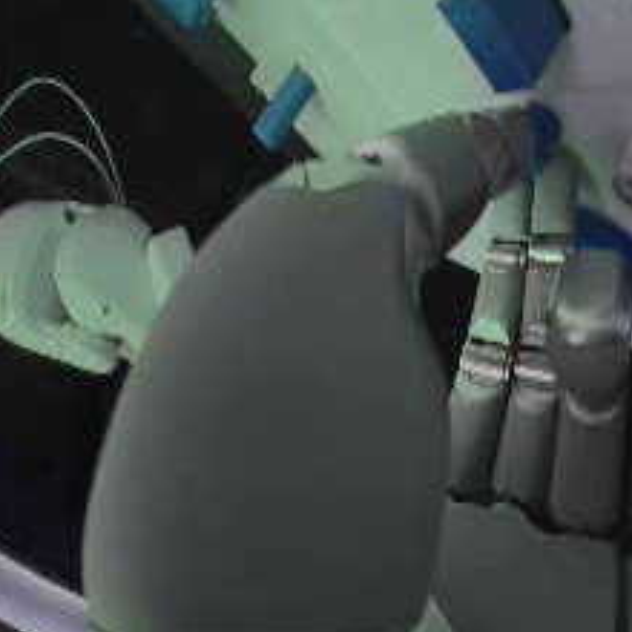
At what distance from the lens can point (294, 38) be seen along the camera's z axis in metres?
0.184

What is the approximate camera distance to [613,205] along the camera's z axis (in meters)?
0.097

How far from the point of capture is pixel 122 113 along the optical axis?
57.4cm

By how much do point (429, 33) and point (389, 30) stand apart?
0.021m

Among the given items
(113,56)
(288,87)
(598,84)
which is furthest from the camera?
(113,56)

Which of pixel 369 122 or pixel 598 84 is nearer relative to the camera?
pixel 598 84

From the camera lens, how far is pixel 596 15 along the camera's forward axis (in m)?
0.051

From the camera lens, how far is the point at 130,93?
0.566 metres

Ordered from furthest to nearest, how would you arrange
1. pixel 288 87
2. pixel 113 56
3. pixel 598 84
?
pixel 113 56 → pixel 288 87 → pixel 598 84

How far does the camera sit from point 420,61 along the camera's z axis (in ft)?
0.387

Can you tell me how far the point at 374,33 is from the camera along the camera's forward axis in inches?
4.92

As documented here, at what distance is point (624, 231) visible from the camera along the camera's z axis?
0.334 feet

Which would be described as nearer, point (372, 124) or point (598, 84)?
point (598, 84)

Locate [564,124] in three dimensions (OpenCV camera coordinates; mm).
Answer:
(68, -43, 87)

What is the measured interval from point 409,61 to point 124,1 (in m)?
0.593

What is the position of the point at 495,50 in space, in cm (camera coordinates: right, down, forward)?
(3.2, -4.0, 5.9)

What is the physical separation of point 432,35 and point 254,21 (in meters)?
0.150

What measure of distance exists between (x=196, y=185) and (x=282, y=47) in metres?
0.519

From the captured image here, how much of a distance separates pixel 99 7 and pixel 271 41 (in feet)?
1.599

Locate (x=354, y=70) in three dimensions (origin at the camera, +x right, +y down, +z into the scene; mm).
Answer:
(15, -90, 163)

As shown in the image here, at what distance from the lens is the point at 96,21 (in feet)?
1.628

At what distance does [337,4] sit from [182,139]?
578 millimetres
